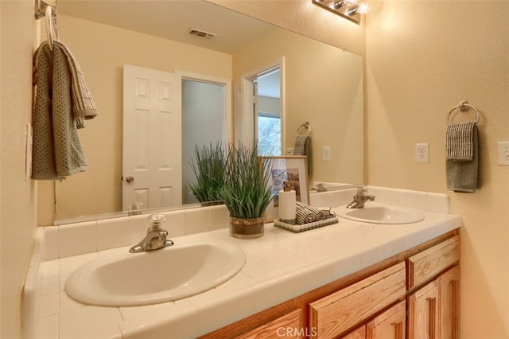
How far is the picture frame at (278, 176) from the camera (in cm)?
141.3
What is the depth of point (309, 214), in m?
1.23
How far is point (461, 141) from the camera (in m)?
1.31
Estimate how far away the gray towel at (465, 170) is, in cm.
131.4
